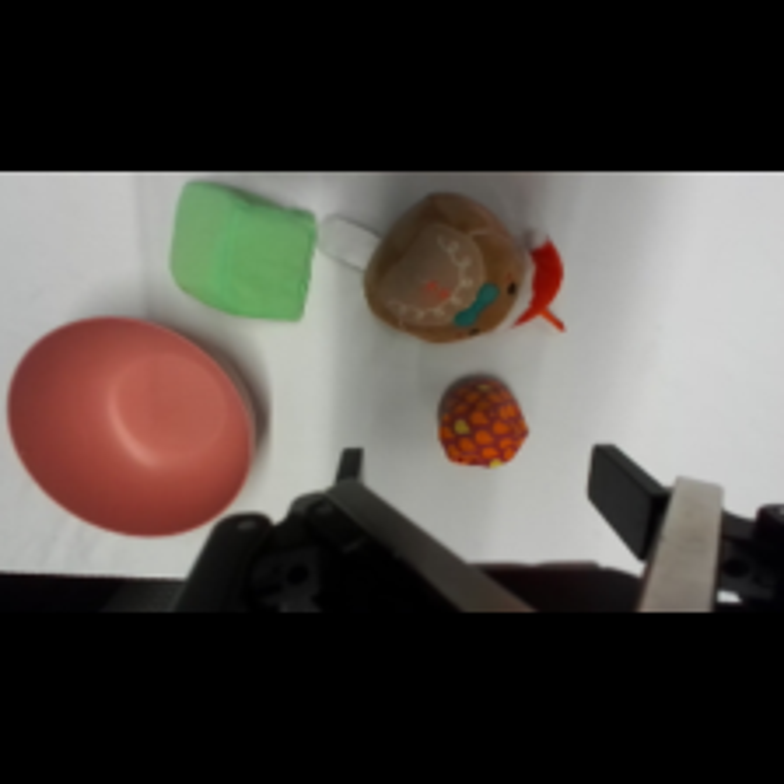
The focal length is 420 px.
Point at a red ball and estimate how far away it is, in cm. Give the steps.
Location: (484, 421)
Opposite edges: (483, 376), (483, 467)
Size in pixels = 467 - 376 = 91 px
Actual size ~ 7.2 cm
Depth = focal length * actual size / size in pixels = 420 * 7.2 / 91 = 33.2 cm
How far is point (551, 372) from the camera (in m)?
0.362
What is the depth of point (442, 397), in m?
0.366
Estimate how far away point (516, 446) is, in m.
0.326
